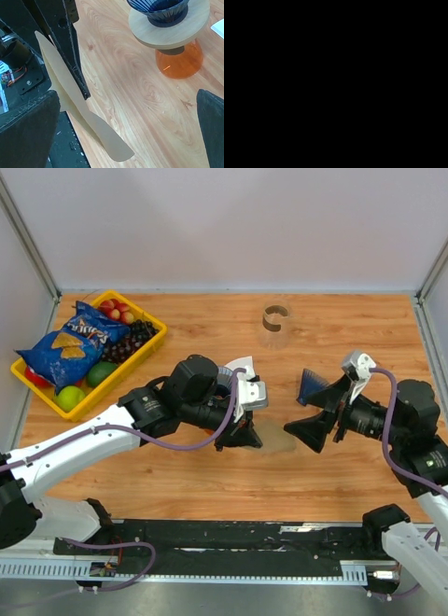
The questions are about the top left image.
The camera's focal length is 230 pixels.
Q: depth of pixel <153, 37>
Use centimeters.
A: Roughly 31.9 cm.
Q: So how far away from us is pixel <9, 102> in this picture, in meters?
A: The camera is 0.563 m from pixel <9, 102>.
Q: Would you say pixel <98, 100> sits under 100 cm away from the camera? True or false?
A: True
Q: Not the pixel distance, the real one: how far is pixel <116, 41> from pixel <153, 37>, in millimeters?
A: Just about 218 mm.
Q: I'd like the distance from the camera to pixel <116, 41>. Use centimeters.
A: That's 52.9 cm.
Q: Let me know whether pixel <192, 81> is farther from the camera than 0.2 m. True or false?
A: True
